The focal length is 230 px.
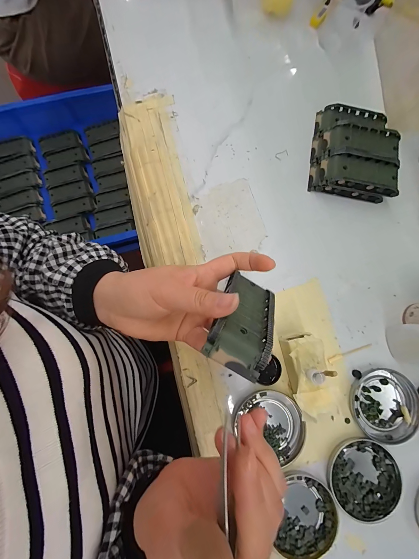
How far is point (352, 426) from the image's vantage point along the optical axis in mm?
271

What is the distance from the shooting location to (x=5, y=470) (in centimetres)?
14.0

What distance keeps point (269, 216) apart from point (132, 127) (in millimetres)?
233

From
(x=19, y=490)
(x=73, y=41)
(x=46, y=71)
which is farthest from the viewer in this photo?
(x=46, y=71)

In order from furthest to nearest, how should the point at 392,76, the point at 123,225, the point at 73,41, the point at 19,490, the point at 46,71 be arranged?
the point at 46,71 > the point at 73,41 > the point at 123,225 > the point at 392,76 > the point at 19,490

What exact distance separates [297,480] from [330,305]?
7.97 inches

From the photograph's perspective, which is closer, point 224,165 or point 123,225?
point 224,165

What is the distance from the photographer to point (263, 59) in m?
0.366

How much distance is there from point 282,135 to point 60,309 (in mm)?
368

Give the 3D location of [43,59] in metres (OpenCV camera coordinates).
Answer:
(-0.445, -0.588, 0.621)

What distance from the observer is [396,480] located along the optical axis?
10.16 inches

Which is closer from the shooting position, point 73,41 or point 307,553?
point 307,553

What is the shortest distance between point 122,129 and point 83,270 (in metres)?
0.244

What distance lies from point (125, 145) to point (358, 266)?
0.360 meters

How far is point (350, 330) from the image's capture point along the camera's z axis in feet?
0.956

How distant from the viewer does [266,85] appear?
360 millimetres

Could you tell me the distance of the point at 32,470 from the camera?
0.498 ft

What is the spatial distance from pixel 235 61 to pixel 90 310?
0.431 m

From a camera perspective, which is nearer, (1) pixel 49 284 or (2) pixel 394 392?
(1) pixel 49 284

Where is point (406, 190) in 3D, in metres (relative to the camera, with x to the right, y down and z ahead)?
(0.273, -0.123, 0.321)

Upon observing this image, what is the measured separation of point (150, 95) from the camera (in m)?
0.344

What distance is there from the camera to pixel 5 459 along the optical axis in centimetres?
14.2

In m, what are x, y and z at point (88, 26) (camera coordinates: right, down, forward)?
(-0.293, -0.611, 0.562)
